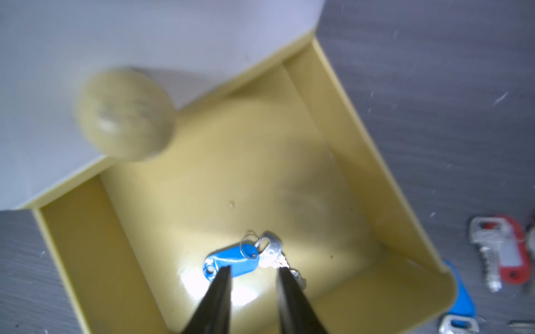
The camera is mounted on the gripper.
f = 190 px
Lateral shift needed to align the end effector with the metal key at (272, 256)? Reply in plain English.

About 1.0 cm right.

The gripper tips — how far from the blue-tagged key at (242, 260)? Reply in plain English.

About 6.3 cm from the blue-tagged key at (242, 260).

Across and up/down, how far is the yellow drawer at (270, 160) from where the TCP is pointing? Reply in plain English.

Slide 0.8 cm right and 2.2 cm up.

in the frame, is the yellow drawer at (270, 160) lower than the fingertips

No.

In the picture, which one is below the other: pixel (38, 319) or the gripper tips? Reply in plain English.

Pixel (38, 319) appears below the gripper tips in the picture.

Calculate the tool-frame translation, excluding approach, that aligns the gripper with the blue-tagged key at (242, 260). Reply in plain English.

It's 1.4 cm left and 4.4 cm down in the gripper's frame.

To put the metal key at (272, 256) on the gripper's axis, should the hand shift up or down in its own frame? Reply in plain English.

To aim directly at the metal key at (272, 256), the end effector must shift, in its own frame, down.

